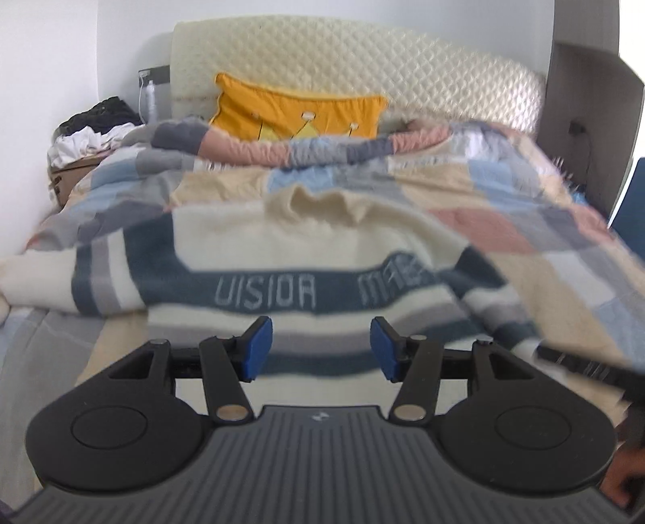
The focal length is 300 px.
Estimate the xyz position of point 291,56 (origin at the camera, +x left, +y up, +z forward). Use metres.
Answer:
(0.139, 0.837, 1.081)

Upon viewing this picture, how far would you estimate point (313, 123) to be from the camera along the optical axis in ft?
3.441

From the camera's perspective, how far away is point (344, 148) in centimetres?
89.5

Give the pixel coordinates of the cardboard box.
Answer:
[67, 177]

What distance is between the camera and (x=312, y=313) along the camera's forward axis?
0.387 metres

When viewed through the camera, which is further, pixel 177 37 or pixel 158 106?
pixel 158 106

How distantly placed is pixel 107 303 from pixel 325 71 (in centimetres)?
119.2

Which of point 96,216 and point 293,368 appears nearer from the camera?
point 293,368

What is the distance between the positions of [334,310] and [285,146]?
60.5 centimetres

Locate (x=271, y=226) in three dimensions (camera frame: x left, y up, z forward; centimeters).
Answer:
(10.0, 5.3, 56.3)

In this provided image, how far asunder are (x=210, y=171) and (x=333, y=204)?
14.96 inches

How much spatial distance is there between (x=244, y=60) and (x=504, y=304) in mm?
1286

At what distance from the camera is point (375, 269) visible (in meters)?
0.464

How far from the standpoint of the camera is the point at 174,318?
1.128ft

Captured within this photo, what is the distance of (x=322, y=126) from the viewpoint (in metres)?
1.046

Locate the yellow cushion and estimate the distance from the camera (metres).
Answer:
(298, 117), 1.053 metres

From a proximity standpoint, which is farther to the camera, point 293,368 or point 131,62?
point 131,62

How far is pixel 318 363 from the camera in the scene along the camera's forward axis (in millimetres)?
324

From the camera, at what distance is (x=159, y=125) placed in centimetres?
77.3
